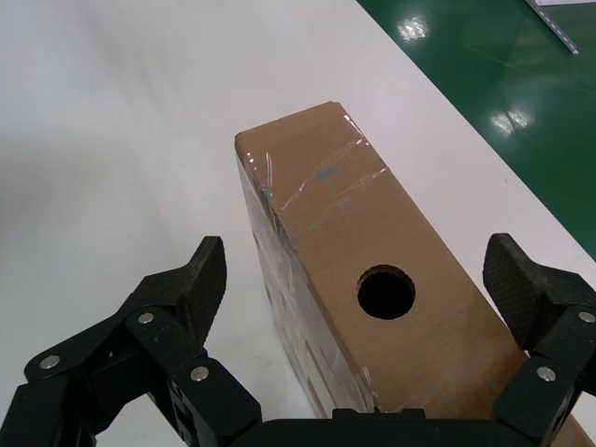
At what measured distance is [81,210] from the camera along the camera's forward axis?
1.460ft

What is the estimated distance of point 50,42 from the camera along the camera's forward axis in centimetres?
59.8

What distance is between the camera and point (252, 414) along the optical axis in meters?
0.07

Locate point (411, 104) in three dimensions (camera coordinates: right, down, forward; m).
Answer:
(0.143, -0.150, 0.504)

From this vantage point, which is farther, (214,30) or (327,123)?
(214,30)

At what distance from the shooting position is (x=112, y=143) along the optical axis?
0.49 m

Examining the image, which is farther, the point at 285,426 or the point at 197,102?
the point at 197,102

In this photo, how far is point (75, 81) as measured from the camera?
21.74 inches

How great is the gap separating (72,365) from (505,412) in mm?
87

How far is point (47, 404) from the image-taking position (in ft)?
0.26

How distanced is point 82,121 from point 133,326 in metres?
0.49

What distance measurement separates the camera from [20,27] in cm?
61.8

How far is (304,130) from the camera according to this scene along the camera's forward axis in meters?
0.17

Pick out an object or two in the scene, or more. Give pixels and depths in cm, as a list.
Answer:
- box (325, 199): 15.4 cm

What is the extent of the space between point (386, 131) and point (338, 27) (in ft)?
0.69

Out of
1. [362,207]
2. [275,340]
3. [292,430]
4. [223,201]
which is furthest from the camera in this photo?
[223,201]

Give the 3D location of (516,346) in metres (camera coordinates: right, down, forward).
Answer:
(0.069, 0.039, 0.123)

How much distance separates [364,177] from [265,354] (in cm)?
24.4
